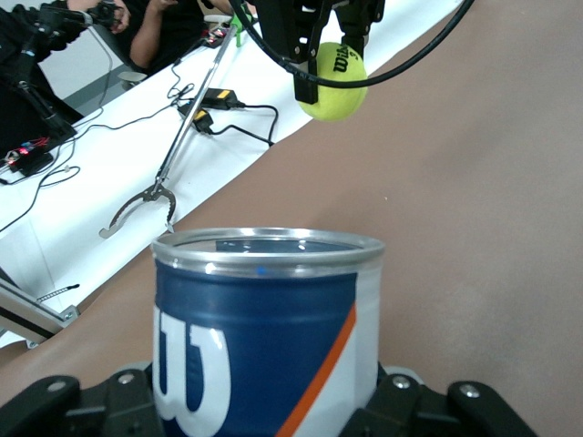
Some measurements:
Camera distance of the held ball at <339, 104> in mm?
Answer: 322 mm
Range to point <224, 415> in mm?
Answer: 87 mm
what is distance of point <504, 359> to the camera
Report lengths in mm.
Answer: 364 mm
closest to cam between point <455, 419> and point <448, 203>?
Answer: point <455, 419>
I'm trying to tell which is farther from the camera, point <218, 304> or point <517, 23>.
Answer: point <517, 23>
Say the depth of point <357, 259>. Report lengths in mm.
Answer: 95 mm
